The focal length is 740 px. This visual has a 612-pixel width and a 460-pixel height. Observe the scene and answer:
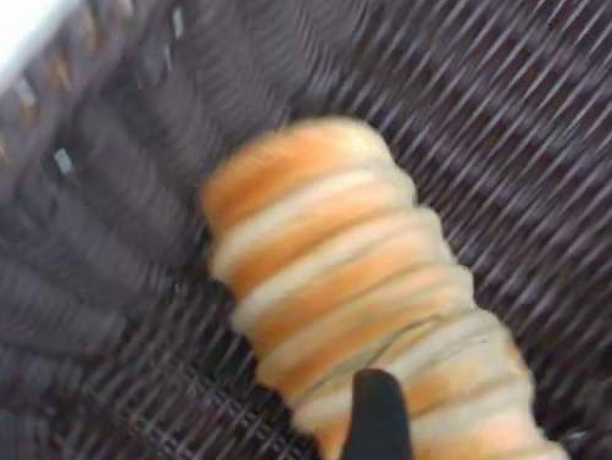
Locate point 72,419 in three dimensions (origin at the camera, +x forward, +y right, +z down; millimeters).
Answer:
(300, -95, 77)

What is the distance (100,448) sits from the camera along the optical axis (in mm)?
300

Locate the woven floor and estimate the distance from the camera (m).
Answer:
(128, 441), 0.312 m

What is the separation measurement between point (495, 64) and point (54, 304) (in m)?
0.220

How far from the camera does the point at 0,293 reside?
25.1 centimetres

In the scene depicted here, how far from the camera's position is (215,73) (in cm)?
27.5

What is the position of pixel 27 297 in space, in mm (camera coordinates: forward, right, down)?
(255, -96, 23)

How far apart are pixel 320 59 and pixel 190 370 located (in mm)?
149

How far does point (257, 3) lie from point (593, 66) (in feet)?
0.520

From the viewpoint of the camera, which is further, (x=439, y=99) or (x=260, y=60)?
(x=439, y=99)

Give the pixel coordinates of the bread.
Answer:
(359,282)

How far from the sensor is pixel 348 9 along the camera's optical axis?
1.075 feet

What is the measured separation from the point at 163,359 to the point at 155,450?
39 millimetres

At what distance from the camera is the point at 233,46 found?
10.88 inches

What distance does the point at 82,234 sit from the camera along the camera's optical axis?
26.1cm

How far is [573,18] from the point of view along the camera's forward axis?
1.108 feet

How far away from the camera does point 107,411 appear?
31.4 centimetres
